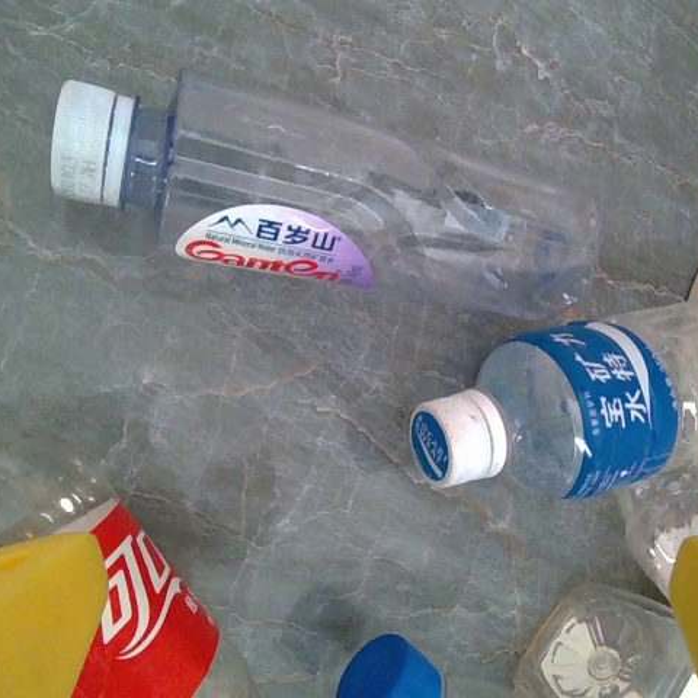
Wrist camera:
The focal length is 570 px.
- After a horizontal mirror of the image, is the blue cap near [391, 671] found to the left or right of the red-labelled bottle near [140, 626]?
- left
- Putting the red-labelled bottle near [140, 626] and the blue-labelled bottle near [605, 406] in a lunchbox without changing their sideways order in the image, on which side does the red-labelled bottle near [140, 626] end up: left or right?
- left
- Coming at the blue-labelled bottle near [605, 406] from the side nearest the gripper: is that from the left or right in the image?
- left
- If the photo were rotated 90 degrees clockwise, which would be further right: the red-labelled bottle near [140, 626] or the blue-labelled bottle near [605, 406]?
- the blue-labelled bottle
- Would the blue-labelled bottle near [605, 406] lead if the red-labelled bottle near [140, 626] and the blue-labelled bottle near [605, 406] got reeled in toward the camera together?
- no
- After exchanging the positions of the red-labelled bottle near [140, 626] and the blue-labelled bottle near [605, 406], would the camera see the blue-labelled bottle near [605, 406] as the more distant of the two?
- no
